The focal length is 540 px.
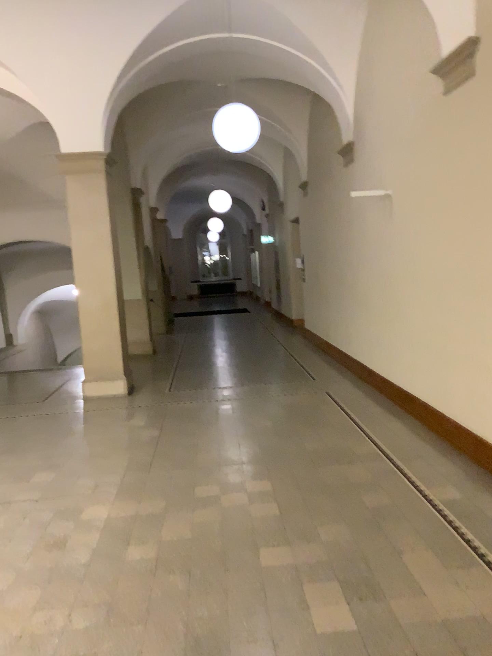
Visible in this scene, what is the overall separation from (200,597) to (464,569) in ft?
4.67

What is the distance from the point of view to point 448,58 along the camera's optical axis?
4.11 meters

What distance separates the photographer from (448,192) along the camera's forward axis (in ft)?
14.8

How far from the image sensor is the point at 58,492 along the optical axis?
4219 millimetres

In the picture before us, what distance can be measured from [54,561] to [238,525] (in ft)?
3.75

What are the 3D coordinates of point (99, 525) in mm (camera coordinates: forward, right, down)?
(3646, -973, 1373)

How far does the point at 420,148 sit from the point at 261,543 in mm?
3578

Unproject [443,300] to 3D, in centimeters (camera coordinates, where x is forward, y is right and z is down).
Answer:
(472, 172, -18)

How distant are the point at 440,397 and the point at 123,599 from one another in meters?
3.27

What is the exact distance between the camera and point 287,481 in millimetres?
4180

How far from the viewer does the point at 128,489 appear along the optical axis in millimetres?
4199

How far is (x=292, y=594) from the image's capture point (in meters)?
2.80

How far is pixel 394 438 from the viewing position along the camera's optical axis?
4.91 metres

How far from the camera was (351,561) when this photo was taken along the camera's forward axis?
306cm

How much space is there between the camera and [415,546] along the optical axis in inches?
125

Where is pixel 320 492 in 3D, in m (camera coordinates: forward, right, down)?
(3.96, 0.55, 1.25)
